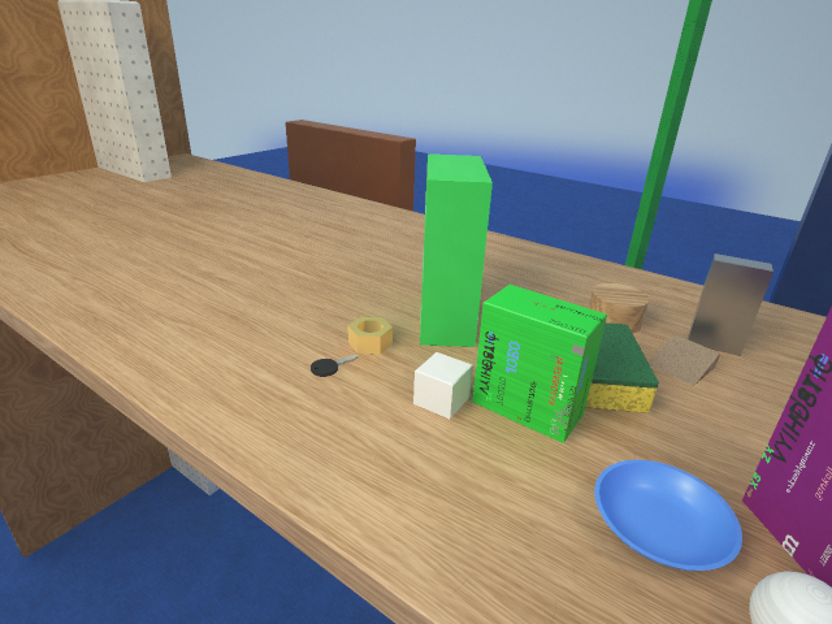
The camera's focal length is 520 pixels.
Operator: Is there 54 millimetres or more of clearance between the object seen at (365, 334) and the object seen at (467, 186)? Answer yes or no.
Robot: No
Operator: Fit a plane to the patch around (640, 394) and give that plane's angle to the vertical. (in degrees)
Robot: 2
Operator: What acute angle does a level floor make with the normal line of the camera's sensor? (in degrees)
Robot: 28
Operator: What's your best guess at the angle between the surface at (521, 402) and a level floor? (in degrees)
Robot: 90
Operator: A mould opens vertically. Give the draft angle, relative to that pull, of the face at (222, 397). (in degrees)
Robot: 90
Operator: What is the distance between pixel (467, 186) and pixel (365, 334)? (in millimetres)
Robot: 169
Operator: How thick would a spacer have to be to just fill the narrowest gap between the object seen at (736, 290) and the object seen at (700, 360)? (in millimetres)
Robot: 24
